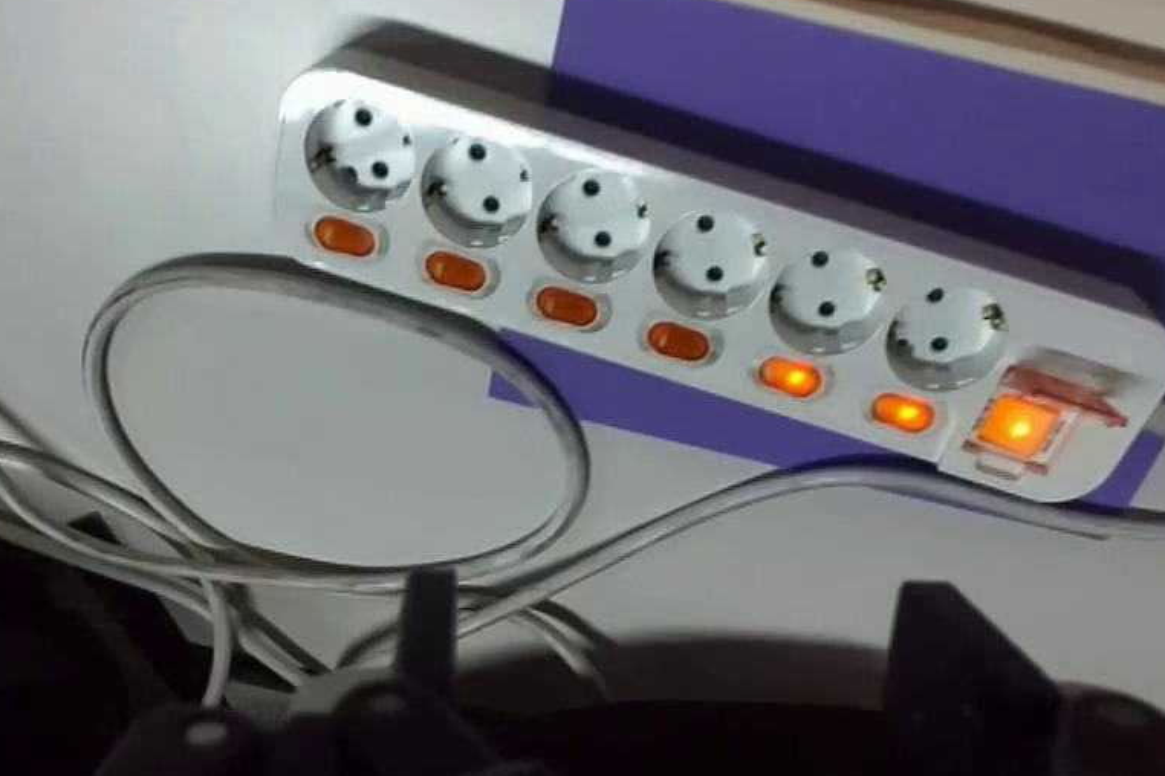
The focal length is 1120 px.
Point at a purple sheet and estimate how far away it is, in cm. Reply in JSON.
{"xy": [1153, 194], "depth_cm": 38.5}
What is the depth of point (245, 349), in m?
0.477
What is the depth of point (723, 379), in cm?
40.9
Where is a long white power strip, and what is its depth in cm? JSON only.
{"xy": [808, 306], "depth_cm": 40.2}
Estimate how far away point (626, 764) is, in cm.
51.8
